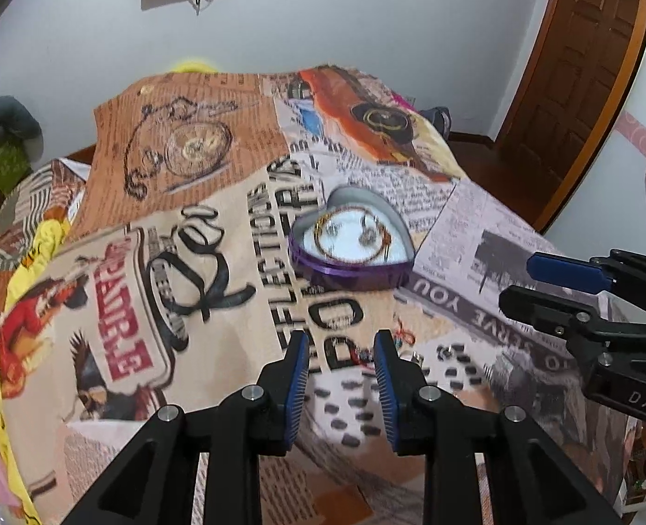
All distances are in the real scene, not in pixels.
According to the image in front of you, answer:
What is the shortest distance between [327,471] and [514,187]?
205.0 centimetres

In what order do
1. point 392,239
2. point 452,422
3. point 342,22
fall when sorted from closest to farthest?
point 452,422 → point 392,239 → point 342,22

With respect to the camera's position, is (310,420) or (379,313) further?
(379,313)

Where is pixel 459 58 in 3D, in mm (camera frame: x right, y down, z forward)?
(816, -1278, 1279)

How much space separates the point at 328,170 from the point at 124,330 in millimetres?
335

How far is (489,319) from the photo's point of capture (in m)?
0.21

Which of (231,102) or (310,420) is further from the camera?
(231,102)

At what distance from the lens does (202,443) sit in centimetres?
6.3

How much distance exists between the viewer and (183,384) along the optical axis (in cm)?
17.8

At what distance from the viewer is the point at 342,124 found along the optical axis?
58.0 cm

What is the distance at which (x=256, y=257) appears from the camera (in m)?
0.24

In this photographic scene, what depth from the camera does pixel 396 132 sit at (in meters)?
0.60

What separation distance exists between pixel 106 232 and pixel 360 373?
0.42 meters

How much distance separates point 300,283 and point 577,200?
1.27m

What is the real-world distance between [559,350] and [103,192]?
2.257 ft

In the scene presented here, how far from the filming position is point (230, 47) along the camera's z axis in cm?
98.6

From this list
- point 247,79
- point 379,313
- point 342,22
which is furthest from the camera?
point 342,22

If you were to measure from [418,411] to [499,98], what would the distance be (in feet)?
7.73

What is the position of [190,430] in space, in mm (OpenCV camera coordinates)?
(-38, 47, 64)

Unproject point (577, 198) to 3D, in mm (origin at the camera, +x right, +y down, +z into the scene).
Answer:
(1066, -281, 820)

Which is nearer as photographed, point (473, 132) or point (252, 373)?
point (252, 373)

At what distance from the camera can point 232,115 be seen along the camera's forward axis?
483mm

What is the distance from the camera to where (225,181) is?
0.42m
